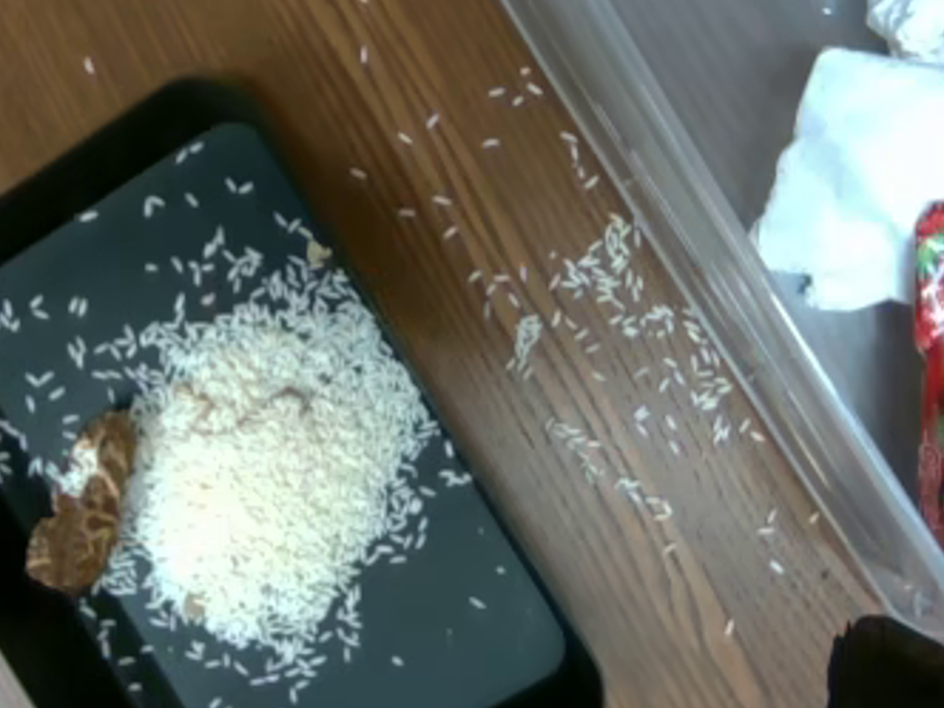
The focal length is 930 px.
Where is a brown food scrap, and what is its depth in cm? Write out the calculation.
Pixel: (81, 533)
Edges: (51, 587), (129, 420)
Span in pixels = √((129 − 51)² + (587 − 420)²) = 184 px
True span ≈ 6.8 cm
Distance = focal length × true span / span in pixels = 930 × 6.8 / 184 = 34.4 cm
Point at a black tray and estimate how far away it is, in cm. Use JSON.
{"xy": [490, 683], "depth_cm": 36.0}
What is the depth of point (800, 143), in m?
0.307
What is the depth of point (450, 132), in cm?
34.7
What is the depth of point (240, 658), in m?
0.368
